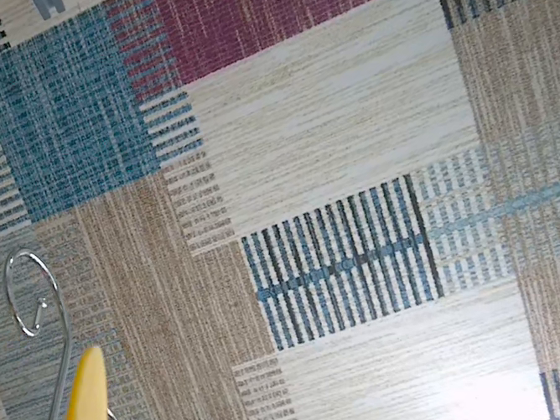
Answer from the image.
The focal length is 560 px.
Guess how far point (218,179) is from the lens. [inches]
Around 30.7 inches

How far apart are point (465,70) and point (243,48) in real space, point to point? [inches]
Around 10.2 inches

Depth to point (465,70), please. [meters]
Around 0.831 meters

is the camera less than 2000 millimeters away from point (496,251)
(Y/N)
Y

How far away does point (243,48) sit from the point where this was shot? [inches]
Around 30.3 inches

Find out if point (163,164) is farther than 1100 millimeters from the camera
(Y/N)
N

